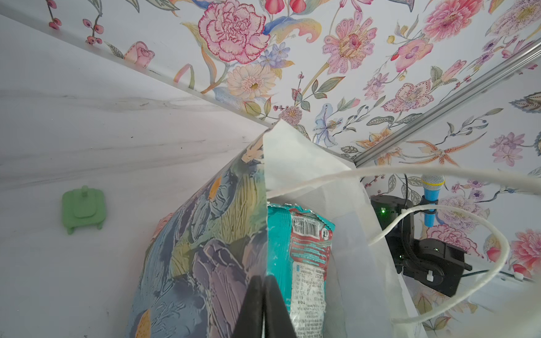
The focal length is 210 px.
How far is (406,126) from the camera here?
87.0 cm

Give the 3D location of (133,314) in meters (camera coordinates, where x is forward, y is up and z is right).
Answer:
(0.211, -0.142, -0.143)

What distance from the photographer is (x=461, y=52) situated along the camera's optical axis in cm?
63.4

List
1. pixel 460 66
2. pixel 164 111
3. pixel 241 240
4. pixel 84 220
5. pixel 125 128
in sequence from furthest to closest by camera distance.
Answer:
pixel 460 66 > pixel 164 111 > pixel 125 128 > pixel 84 220 > pixel 241 240

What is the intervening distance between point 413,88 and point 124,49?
85.2cm

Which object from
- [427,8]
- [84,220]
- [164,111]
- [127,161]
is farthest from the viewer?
[427,8]

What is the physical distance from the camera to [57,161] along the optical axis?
0.28 metres

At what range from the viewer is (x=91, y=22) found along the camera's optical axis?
0.40 meters

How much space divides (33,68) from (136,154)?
7.76 inches

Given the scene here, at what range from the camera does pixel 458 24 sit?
0.56 meters

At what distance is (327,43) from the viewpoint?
546 millimetres

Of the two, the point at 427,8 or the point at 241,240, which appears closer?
the point at 241,240

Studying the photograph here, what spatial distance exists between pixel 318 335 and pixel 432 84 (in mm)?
837

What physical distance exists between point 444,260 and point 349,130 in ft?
1.89

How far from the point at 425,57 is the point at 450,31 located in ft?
0.23

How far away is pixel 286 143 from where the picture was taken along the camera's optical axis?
0.606 ft

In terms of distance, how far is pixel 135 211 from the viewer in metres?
0.31

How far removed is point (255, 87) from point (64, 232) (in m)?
0.51

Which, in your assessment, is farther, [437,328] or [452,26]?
[437,328]

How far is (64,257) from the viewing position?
0.24 m

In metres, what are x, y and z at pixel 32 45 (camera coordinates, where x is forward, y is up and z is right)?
(0.337, 0.195, -0.401)

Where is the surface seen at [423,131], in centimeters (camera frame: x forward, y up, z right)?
(84.0, 13.9, 60.3)
